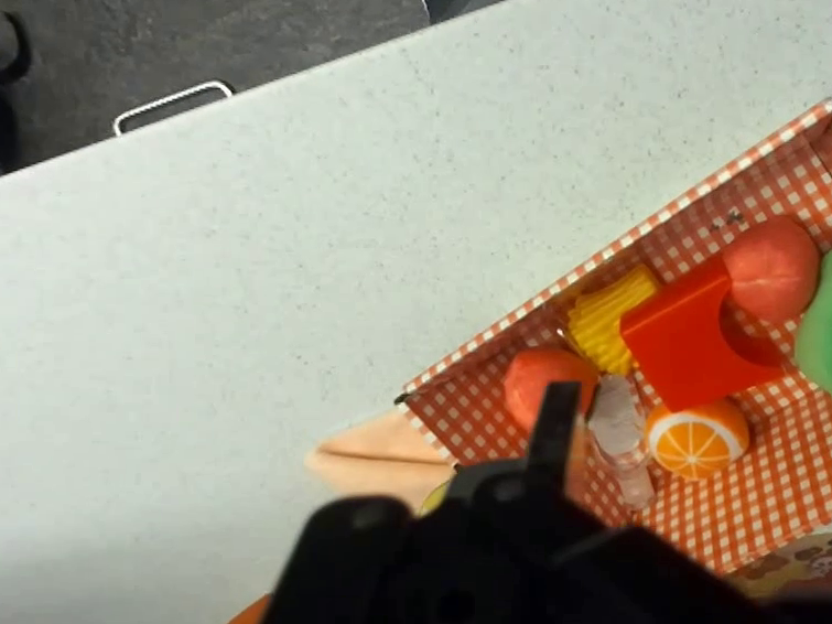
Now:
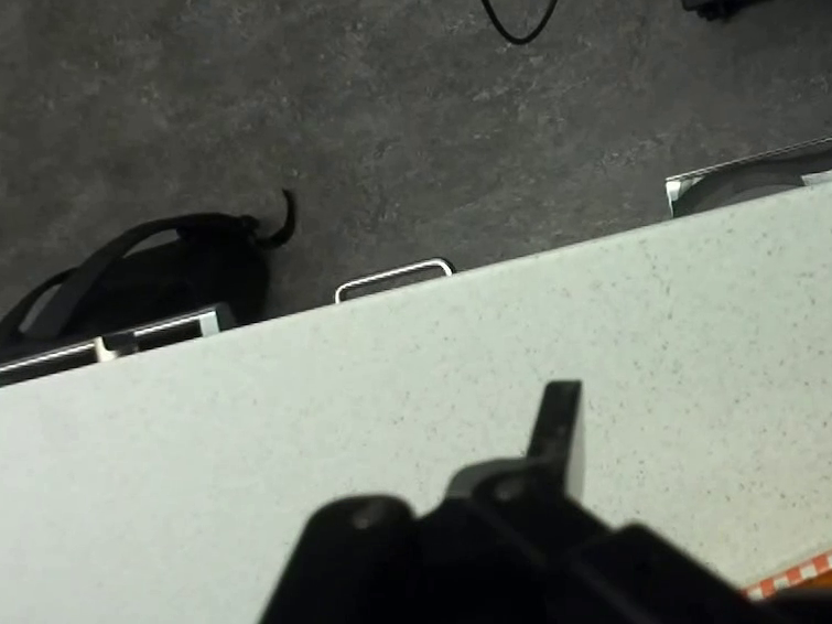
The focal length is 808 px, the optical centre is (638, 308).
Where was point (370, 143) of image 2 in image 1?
out of view
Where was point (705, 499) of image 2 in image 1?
[490, 260]
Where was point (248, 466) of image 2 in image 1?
[72, 296]
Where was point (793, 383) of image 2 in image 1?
[545, 158]
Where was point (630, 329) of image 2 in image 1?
[406, 128]
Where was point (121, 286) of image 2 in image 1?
out of view
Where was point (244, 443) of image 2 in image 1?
[62, 276]
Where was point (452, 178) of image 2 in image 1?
out of view
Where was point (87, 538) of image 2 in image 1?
out of view
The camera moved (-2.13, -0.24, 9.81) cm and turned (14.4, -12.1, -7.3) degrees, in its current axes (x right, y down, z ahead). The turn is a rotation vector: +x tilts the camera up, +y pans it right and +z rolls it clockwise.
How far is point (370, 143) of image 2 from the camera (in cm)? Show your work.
Same point in image 1: out of view, so can't triangulate
Depth: about 151.3 cm
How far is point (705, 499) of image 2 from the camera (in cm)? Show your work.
Same point in image 1: (490, 260)
Lens distortion: small
Corrected for the turn = (490, 260) rotated by (-14.4, 12.1, 7.3) degrees = (656, 457)
Disparity in x = 656 - 705 = -49 px
Pixels from centre = 656 - 638 = 18 px
Depth = (focal length * move right - pixels from centre * move ahead) / disparity = (808 * (-2.13) - 18 * 9.81) / (-49) = (-1721.04 - 176.58) / (-49) = -1897.62 / (-49) = 38.7 cm
